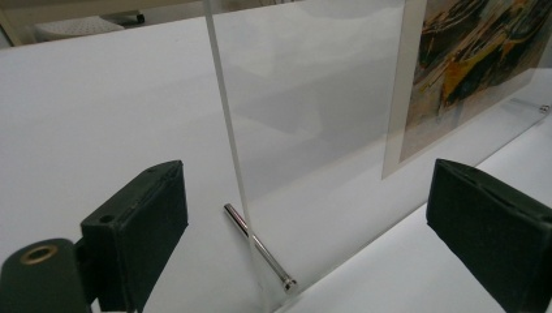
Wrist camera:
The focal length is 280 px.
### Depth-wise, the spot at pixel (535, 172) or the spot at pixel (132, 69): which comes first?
The spot at pixel (535, 172)

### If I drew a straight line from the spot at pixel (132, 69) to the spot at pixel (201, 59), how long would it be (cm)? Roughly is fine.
8 centimetres

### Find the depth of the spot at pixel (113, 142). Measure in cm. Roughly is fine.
23 centimetres

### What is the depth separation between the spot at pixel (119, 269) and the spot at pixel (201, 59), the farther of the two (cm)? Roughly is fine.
27 centimetres

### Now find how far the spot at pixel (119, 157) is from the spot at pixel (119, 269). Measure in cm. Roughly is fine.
18 centimetres

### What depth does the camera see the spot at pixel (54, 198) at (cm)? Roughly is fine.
19 centimetres

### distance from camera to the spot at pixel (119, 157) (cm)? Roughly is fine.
21 centimetres

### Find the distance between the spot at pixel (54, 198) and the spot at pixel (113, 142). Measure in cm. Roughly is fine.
6 centimetres

